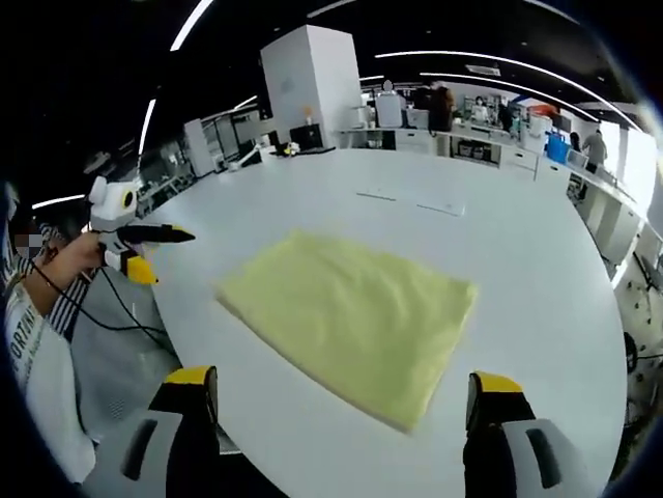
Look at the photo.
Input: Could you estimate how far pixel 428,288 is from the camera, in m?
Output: 0.290 m.
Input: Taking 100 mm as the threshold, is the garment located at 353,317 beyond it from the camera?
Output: yes
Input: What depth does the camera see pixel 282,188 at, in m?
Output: The camera is 0.747 m from pixel 282,188.
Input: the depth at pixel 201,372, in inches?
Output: Its depth is about 3.2 in.
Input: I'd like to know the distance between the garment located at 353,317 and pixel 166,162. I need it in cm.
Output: roughly 642.6 cm
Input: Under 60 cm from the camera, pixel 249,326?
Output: yes
